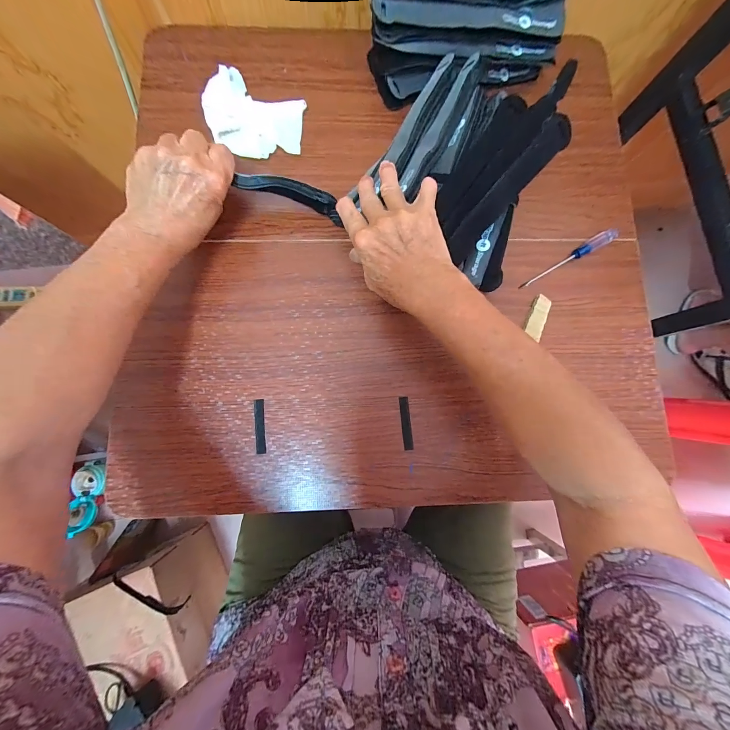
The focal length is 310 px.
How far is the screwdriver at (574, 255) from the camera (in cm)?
35.2
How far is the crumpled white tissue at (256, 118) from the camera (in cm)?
36.4
